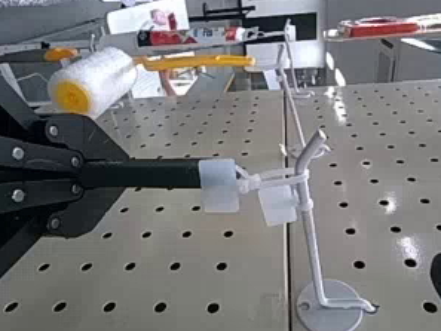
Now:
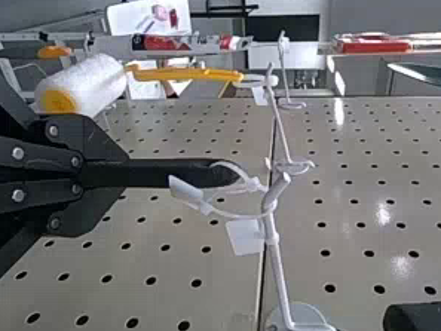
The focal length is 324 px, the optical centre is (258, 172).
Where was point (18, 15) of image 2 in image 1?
[19, 27]
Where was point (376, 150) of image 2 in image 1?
[390, 132]
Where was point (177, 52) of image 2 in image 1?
[183, 46]
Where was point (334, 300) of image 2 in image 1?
[365, 276]
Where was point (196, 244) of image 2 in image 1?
[216, 230]
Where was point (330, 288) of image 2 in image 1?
[359, 264]
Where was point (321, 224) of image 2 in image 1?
[343, 204]
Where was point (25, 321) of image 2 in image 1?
[53, 309]
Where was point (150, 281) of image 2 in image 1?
[175, 266]
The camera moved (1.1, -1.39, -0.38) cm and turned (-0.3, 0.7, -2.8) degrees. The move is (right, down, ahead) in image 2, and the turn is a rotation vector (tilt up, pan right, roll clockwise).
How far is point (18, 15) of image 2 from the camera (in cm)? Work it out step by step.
In image 1: (19, 27)
Lens distortion: small
Corrected for the turn = (19, 27) rotated by (0.3, -0.7, 2.8) degrees = (20, 12)
Shift in y = 12 - 15 = -3 px, too small to triangulate
Depth: about 160.3 cm
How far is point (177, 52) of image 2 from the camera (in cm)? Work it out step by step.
In image 1: (183, 46)
Lens distortion: small
Corrected for the turn = (183, 46) rotated by (0.3, -0.7, 2.8) degrees = (185, 40)
Shift in y = 40 - 52 = -12 px
Pixels from centre = 40 - 172 = -132 px
Depth = (focal length * move down - pixels from centre * move ahead) / shift = (324 * (-1.39) - (-132) * (-0.38)) / (-12) = (-450.36 - 50.16) / (-12) = -500.52 / (-12) = 41.7 cm
